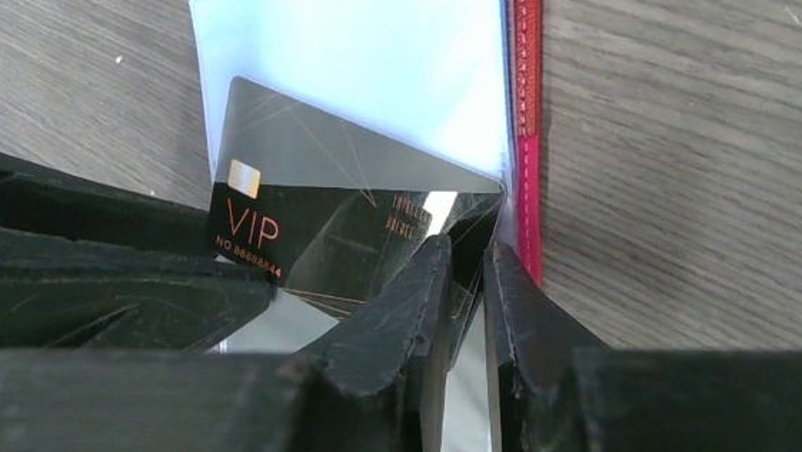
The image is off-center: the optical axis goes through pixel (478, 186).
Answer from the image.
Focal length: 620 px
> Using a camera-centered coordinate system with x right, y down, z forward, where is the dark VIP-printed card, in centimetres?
(-3.8, 0.3, 16.4)
